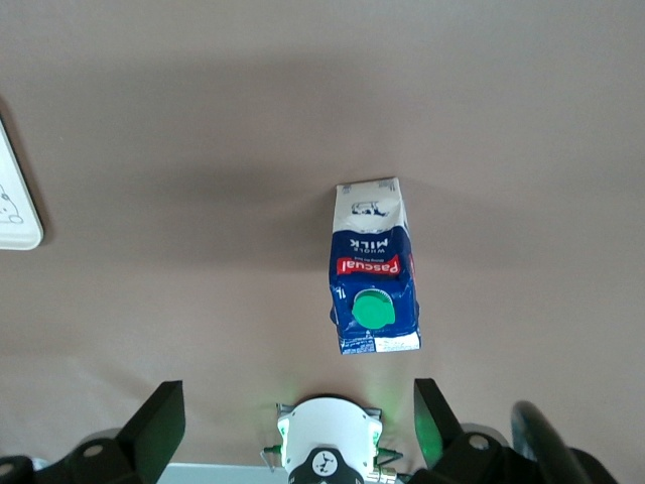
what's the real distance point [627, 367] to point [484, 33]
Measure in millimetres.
About 544 millimetres, straight-line.

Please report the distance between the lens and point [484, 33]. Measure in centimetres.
The camera is 38.3 centimetres from point [484, 33].

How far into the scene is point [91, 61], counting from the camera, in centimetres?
Roughly 42.1 centimetres.

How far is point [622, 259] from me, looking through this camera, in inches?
That's 19.7 inches.

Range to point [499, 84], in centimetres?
Roughly 40.5 centimetres.

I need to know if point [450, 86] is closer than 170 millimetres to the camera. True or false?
false

